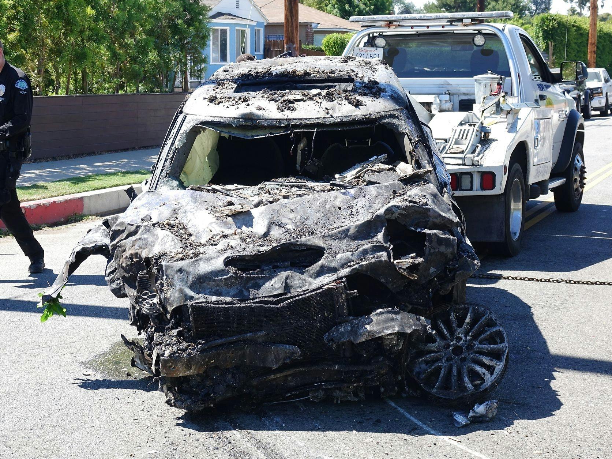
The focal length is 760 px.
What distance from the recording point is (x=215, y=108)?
564 cm

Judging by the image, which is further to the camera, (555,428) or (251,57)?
(251,57)

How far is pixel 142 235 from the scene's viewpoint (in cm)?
441

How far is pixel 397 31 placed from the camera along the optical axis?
9673 mm

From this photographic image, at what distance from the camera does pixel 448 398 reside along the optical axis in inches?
166

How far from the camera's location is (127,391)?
182 inches

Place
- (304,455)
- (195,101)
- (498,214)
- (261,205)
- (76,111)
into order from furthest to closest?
1. (76,111)
2. (498,214)
3. (195,101)
4. (261,205)
5. (304,455)

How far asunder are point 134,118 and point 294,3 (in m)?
4.71

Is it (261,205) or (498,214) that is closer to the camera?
(261,205)

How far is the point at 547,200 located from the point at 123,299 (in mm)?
7643

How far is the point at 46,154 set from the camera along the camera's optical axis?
14.3 meters

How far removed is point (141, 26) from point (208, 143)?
44.1ft

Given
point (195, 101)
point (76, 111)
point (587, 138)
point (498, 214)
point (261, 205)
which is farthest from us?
point (587, 138)

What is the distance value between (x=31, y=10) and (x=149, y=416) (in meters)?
11.8

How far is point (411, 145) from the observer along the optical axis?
5.40 m

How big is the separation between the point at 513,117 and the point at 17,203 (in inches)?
200

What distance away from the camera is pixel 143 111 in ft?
55.6

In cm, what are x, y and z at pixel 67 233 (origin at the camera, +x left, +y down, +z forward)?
(298, 5, 947)

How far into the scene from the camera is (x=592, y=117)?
30076mm

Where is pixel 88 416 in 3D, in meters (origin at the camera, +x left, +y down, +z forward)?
(1.22, 1.04, 4.24)

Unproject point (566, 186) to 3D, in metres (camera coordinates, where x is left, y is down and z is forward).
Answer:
(-3.49, -0.57, 10.27)

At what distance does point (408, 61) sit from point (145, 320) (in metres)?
6.54

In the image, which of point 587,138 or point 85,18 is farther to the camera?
point 587,138
